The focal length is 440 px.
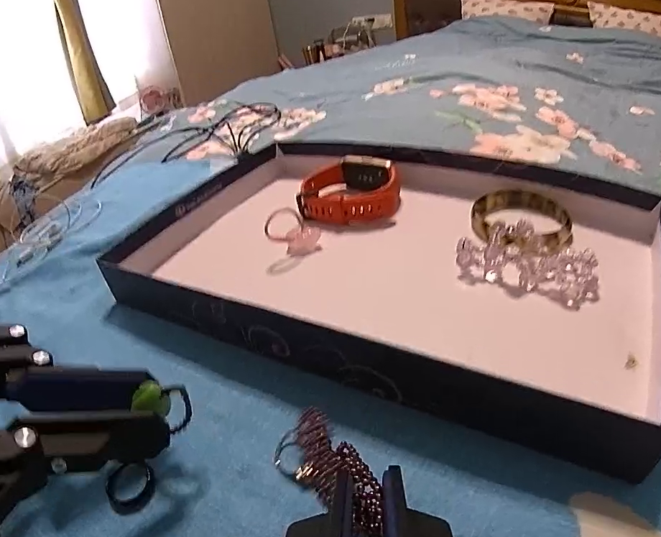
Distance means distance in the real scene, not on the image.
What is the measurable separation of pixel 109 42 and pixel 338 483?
2.84 metres

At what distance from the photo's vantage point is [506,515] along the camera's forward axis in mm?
113

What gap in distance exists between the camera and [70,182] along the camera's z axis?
190.1 centimetres

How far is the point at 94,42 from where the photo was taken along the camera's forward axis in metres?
2.07

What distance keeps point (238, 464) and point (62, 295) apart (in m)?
0.23

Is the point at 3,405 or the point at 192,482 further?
the point at 3,405

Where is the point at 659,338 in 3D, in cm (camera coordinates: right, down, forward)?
(14.2, 2.2, 15.2)

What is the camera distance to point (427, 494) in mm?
126

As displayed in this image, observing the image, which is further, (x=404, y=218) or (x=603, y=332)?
(x=404, y=218)

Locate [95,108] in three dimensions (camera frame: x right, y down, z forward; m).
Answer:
(-1.335, -1.000, 2.188)

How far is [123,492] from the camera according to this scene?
0.14m

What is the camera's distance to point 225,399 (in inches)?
6.96

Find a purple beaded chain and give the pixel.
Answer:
(361,503)

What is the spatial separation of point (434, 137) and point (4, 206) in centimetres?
196.1

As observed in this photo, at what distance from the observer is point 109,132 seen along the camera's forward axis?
206.2 cm

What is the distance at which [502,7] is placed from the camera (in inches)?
65.50

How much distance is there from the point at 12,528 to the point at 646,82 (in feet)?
5.65

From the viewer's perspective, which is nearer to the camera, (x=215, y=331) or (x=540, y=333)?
(x=540, y=333)
